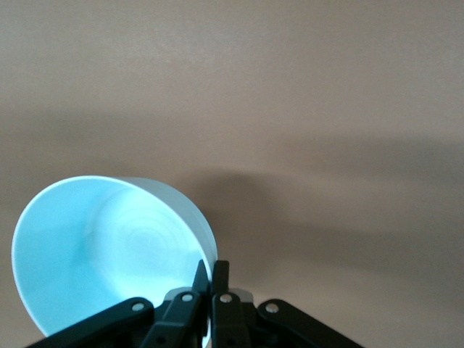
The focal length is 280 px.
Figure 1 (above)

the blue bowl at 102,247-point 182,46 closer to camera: The blue bowl at 102,247.
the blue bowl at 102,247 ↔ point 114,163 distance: 0.104 m.
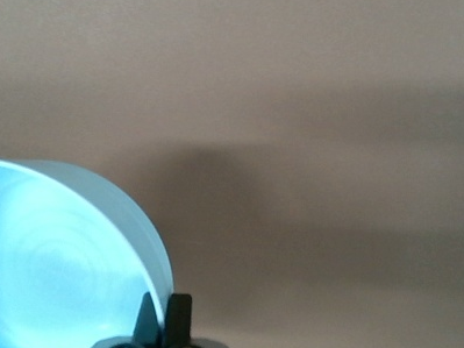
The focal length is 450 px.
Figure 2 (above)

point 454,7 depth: 0.224 m.
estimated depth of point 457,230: 0.254 m.
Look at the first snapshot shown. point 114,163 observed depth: 0.270 m.
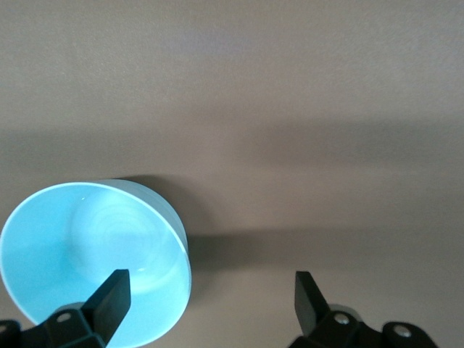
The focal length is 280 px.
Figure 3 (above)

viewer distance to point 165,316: 0.195 m.
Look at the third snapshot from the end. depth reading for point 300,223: 0.248 m.
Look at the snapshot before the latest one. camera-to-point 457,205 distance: 0.250 m.
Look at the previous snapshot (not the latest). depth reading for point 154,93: 0.252 m.
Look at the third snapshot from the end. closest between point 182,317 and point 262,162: Point 182,317.
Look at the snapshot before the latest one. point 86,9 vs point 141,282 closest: Point 141,282.
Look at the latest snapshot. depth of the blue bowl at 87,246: 0.215 m.
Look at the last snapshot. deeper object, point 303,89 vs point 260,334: Point 260,334.
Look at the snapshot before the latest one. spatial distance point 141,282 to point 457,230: 0.175 m.
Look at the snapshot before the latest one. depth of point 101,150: 0.266 m.
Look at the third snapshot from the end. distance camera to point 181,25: 0.227 m.
